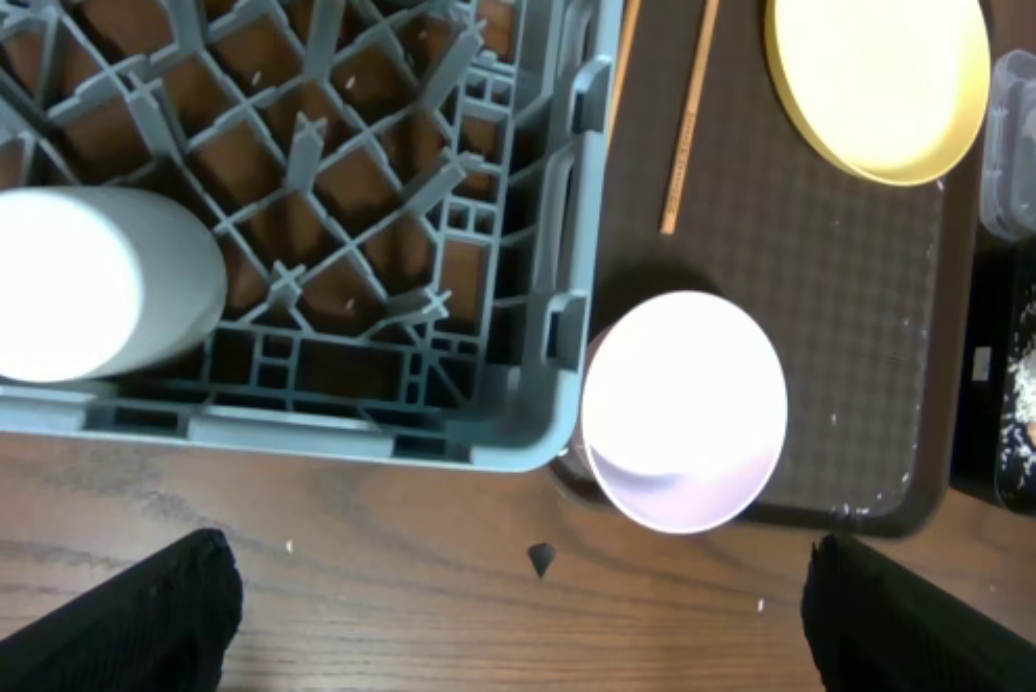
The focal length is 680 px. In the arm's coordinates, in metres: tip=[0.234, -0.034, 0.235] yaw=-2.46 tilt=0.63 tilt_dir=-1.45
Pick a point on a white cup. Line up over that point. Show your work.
White cup: pixel (78, 281)
Spot straight below the gripper: (353, 454)
Gap right in the image ≈ -0.082 m
Gap up in the image ≈ 0.054 m
Image right, in the arm's axes = (cos(yaw), sin(yaw)) = (cos(-2.46), sin(-2.46)) = (-0.777, -0.630)
Image up, in the arm's axes = (-sin(yaw), cos(yaw)) = (0.630, -0.777)
Move = gap right · image right + gap up · image up = -0.082 · (-0.777, -0.630) + 0.054 · (0.630, -0.777) = (0.098, 0.010) m
Goal = tip + move = (0.234, -0.034) + (0.098, 0.010) = (0.332, -0.024) m
Distance to move = √(0.098² + 0.010²) = 0.099 m
Lined up already (within 0.02 m)? 0.099 ≥ 0.02, so no
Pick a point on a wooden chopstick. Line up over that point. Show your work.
Wooden chopstick: pixel (709, 26)
Spot straight below the gripper: (353, 454)
Gap right in the image ≈ 0.212 m
Gap up in the image ≈ 0.235 m
Image right, in the arm's axes = (cos(yaw), sin(yaw)) = (cos(-2.46), sin(-2.46)) = (-0.777, -0.630)
Image up, in the arm's axes = (-sin(yaw), cos(yaw)) = (0.630, -0.777)
Move = gap right · image right + gap up · image up = 0.212 · (-0.777, -0.630) + 0.235 · (0.630, -0.777) = (-0.017, -0.316) m
Goal = tip + move = (0.234, -0.034) + (-0.017, -0.316) = (0.217, -0.350) m
Distance to move = √((-0.017)² + (-0.316)²) = 0.316 m
Lined up already (within 0.02 m)? 0.316 ≥ 0.02, so no
